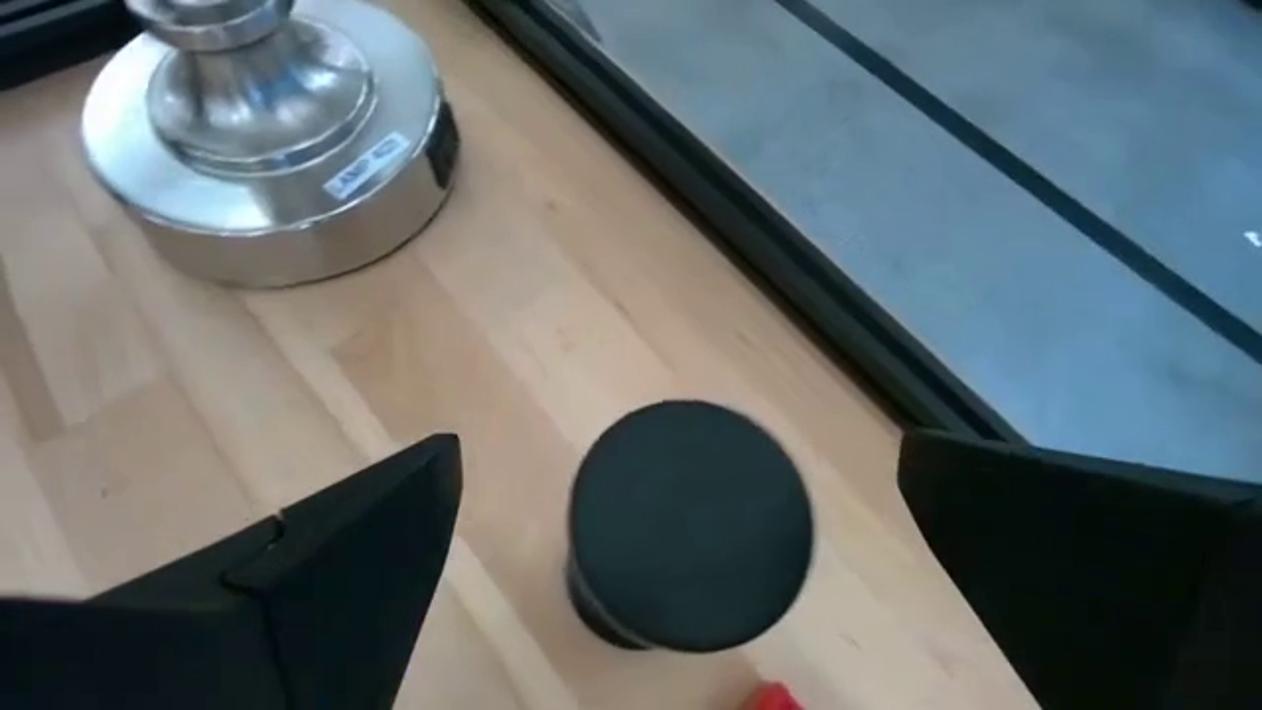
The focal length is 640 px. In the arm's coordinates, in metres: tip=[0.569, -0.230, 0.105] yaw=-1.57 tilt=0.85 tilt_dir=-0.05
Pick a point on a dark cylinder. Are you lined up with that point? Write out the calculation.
Dark cylinder: pixel (689, 523)
Where the gripper would land if it went straight down: (680, 485)
Offset right in the picture ≈ 0.001 m
Offset up in the picture ≈ -0.007 m
Picture right, in the arm's axes = (cos(yaw), sin(yaw)) = (cos(-1.57), sin(-1.57)) = (0.001, -1.000)
Picture up, in the arm's axes = (-sin(yaw), cos(yaw)) = (1.000, 0.001)
Move = offset right * picture right + offset up * picture up = 0.001 * (0.001, -1.000) + (-0.007) * (1.000, 0.001) = (-0.007, -0.001) m
Target = tip + move = (0.569, -0.230) + (-0.007, -0.001) = (0.562, -0.231) m
Length of the move = sqrt((-0.007)^2 + (-0.001)^2) = 0.007 m
Lined up (within 0.02 m)? 0.007 < 0.02, so yes
